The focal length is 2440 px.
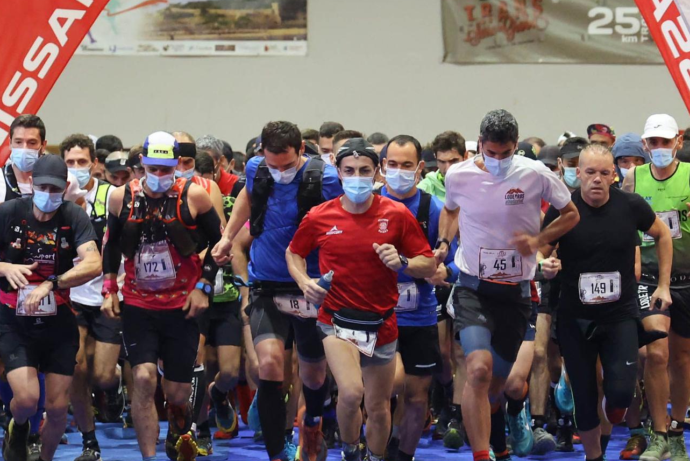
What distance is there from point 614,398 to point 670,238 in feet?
5.12

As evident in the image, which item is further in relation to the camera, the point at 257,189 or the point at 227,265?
the point at 227,265

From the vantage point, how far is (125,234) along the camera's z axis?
15.5 metres

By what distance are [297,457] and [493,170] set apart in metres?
2.63

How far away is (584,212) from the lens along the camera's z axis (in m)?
15.5

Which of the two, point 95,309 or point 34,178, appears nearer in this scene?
point 34,178

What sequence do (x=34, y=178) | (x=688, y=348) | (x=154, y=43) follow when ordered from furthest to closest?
(x=154, y=43) > (x=688, y=348) > (x=34, y=178)

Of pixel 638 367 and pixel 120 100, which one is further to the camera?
pixel 120 100

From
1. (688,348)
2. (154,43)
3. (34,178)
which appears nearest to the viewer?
(34,178)

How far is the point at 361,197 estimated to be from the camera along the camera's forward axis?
540 inches

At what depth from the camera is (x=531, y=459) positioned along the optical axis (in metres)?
18.0

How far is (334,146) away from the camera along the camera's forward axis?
20.9m

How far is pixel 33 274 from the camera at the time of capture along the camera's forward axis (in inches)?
592

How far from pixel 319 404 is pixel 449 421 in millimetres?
4841

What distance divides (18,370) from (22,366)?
6 cm

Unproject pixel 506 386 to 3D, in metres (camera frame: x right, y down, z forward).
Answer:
(1.09, 1.05, 16.44)

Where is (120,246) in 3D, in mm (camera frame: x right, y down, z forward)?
(-1435, 105, 15608)

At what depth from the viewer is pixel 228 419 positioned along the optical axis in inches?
795

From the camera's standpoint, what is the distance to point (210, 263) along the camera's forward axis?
1604cm

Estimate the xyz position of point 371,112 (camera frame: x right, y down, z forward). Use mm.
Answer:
(392, -1758, 36332)

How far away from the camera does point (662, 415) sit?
17.7 meters

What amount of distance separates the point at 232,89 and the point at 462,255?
2111 cm

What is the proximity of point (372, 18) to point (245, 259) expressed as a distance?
2102cm
